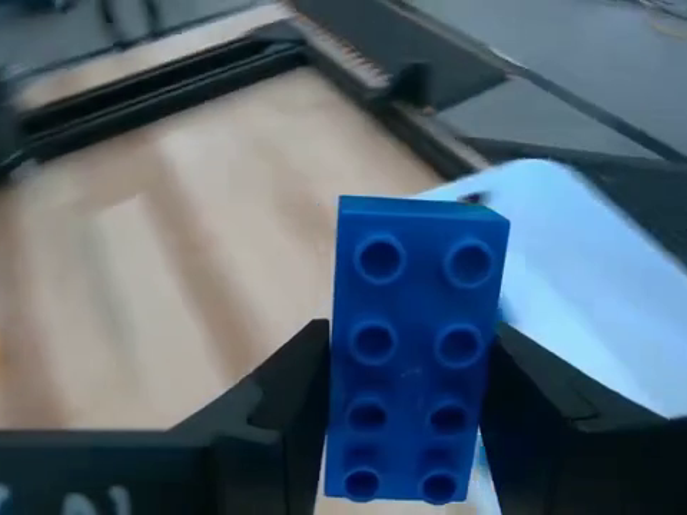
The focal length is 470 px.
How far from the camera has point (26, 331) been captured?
32.3 centimetres

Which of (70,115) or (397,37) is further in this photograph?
(397,37)

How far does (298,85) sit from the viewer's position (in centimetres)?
50.1

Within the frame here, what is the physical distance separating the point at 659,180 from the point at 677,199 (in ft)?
0.15

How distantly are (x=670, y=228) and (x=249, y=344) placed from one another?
66.1 cm

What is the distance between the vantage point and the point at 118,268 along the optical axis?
0.35 metres

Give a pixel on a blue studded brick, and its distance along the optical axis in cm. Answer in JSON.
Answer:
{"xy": [417, 344], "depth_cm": 8.6}

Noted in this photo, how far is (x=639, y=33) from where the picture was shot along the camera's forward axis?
7.359 feet

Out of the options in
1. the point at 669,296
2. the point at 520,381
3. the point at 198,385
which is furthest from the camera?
the point at 198,385

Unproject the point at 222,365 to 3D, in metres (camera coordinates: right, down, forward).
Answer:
(-0.077, 0.069, 0.297)

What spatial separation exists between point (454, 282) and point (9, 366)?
0.34 metres

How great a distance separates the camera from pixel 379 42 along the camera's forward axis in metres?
2.12

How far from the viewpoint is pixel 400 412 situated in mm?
90

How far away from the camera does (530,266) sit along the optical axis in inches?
12.48

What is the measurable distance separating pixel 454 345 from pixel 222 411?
4.4 centimetres

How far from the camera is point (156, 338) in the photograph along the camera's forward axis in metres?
0.31

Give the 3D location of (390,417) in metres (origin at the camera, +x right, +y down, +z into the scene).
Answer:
(0.009, 0.031, 0.088)

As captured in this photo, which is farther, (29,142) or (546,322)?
(29,142)
